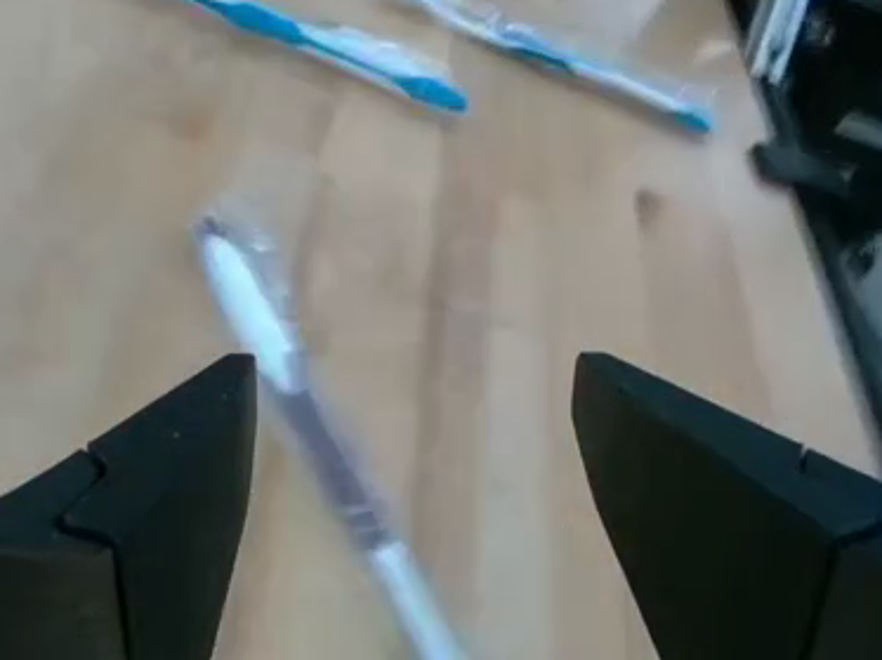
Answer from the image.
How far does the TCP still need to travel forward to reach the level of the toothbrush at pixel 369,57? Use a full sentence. In the gripper's forward direction, the gap from the tips to the toothbrush at pixel 369,57 measures 248 mm.
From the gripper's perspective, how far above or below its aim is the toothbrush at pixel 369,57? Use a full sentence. In the tool frame, the up-or-down offset from the tool line to the toothbrush at pixel 369,57 is 18 mm up.
